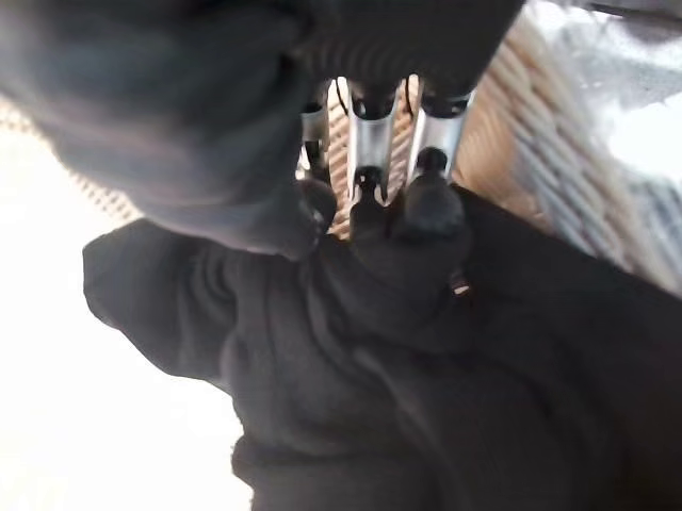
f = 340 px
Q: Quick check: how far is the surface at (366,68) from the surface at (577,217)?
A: ~6.8 inches
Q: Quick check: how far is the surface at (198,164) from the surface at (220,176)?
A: ~0.2 inches
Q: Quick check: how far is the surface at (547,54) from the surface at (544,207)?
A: ~3.3 inches
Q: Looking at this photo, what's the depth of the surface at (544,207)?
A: ~7.9 inches
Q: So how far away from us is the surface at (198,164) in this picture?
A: ~2.6 inches
